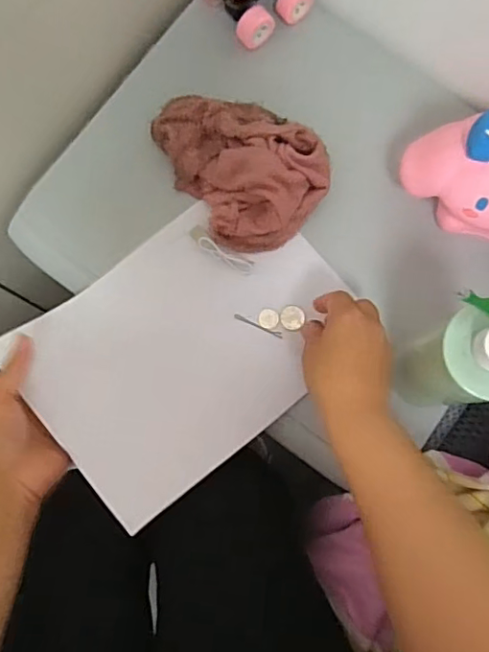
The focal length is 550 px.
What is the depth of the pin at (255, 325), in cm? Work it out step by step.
Opposite edges: (233, 315), (282, 336)
True size: about 5.0 cm
Apparent size = sqrt((282 - 233)^2 + (336 - 315)^2) = 53 px
Distance = focal length * true size / apparent size = 550 * 5.0 / 53 = 51.9 cm
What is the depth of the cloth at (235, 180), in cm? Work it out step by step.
Opposite edges: (157, 147), (326, 147)
True size: about 15.8 cm
Apparent size = 326 - 157 = 169 px
Distance = focal length * true size / apparent size = 550 * 15.8 / 169 = 51.4 cm
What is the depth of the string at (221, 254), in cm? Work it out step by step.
Opposite edges: (196, 239), (252, 270)
True size: about 6.0 cm
Apparent size = sqrt((252 - 196)^2 + (270 - 239)^2) = 64 px
Distance = focal length * true size / apparent size = 550 * 6.0 / 64 = 51.6 cm
